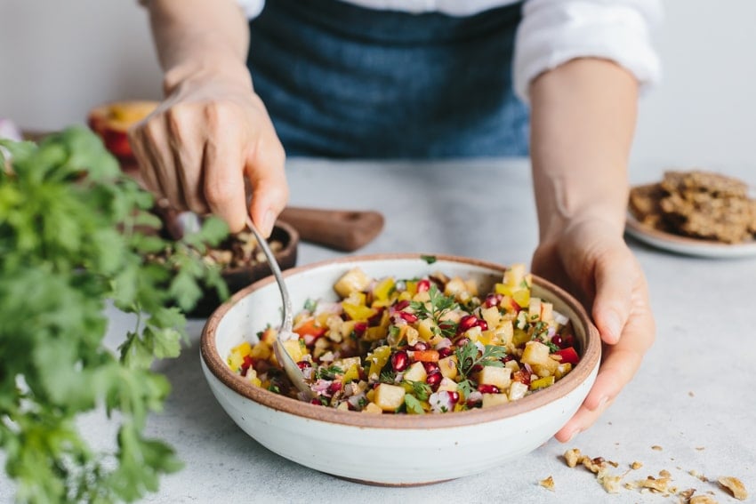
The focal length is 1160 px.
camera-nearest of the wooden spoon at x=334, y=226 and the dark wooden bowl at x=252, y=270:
The dark wooden bowl
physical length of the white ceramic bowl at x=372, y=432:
21.5 cm
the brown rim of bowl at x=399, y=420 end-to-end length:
22.5 cm
